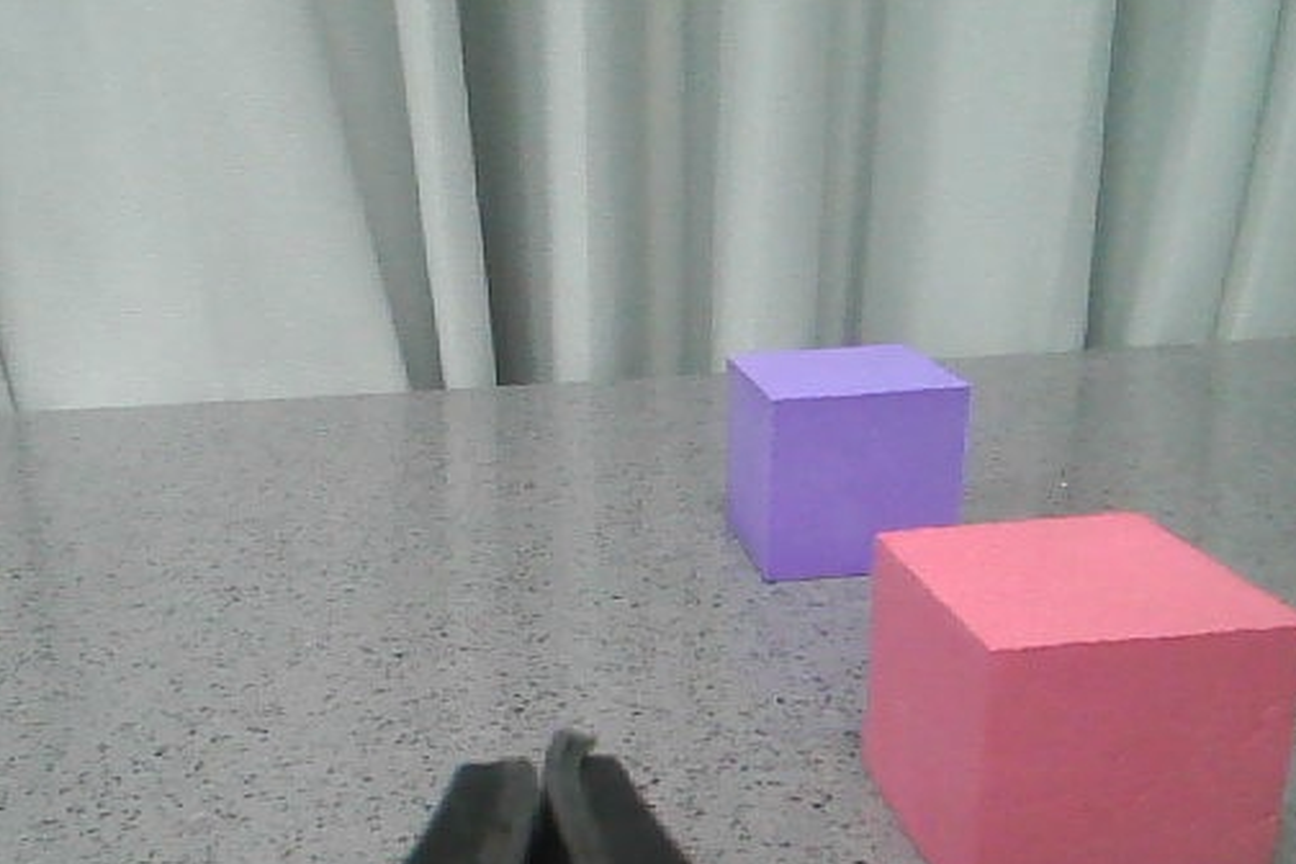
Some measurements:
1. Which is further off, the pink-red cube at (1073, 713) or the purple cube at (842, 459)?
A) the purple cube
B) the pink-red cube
A
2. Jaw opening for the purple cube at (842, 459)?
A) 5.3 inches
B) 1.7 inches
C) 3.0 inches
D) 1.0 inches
C
